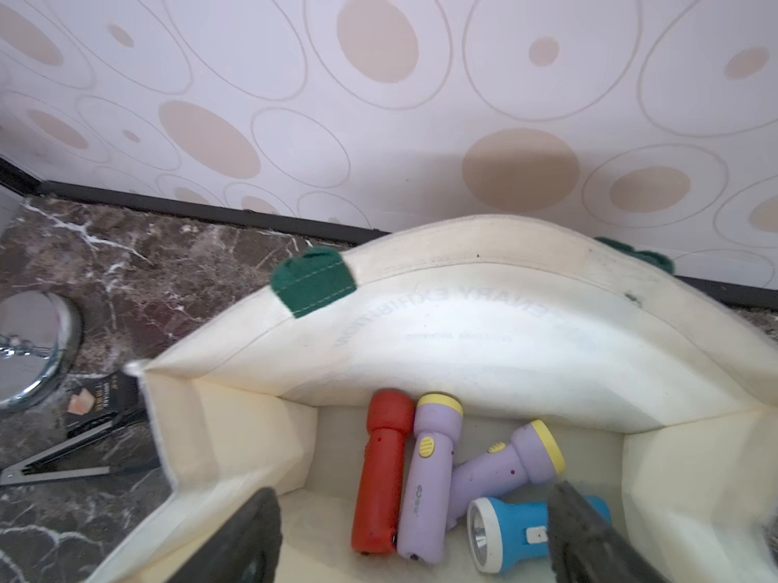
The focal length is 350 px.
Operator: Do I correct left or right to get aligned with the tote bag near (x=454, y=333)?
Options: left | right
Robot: right
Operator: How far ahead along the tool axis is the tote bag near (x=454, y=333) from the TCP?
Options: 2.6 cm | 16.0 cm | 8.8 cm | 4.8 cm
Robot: 16.0 cm
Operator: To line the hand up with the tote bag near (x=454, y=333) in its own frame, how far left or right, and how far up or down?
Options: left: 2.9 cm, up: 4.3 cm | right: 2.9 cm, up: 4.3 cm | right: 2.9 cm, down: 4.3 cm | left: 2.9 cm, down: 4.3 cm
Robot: right: 2.9 cm, down: 4.3 cm
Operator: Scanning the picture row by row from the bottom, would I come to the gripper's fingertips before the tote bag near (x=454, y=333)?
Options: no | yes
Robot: yes
